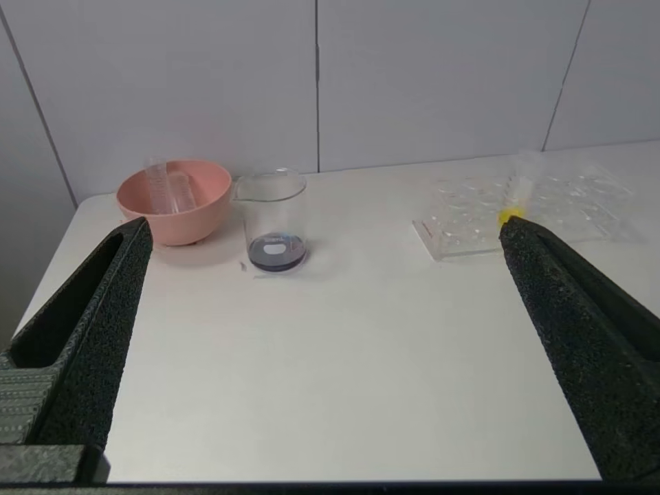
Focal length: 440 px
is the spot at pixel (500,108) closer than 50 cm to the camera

No.

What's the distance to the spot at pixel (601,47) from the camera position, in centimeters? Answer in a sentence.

From where the picture was taken, the spot at pixel (601,47) is about 70.9 cm away.

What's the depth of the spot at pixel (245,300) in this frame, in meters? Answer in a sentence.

The spot at pixel (245,300) has a depth from the camera of 0.499 m.

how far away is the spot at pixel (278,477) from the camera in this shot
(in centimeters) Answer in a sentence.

The depth of the spot at pixel (278,477) is 34.6 cm.

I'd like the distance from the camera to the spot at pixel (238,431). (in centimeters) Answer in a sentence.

Looking through the camera, the spot at pixel (238,431) is about 37.5 cm away.

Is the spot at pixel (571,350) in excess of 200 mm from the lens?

No.

